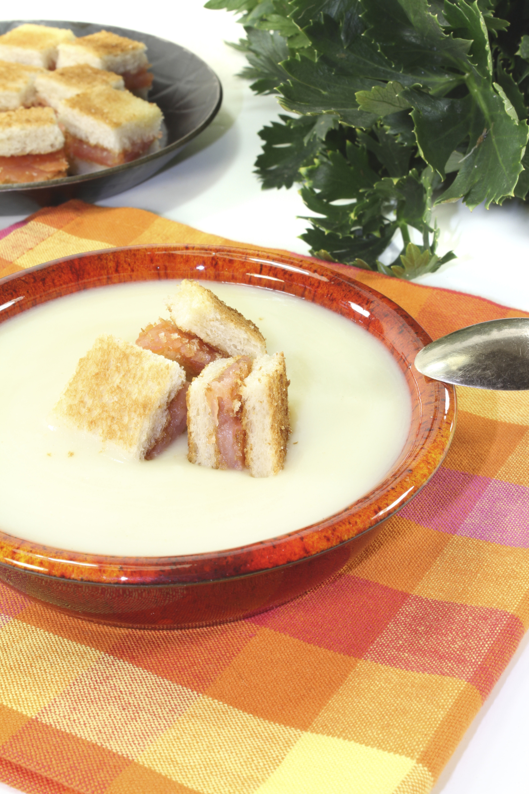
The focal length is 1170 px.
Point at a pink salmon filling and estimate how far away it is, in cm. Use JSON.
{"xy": [229, 413], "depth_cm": 34.5}
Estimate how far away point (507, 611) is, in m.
0.337
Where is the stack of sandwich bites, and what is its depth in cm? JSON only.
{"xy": [186, 389], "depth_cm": 36.0}
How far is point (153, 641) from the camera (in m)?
0.331
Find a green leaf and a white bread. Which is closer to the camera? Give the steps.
Green leaf: at (323, 92), depth ≈ 46.2 cm
White bread: at (120, 394), depth ≈ 35.4 cm
Comparison: 35.4 < 46.2
Answer: white bread
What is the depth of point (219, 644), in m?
0.331
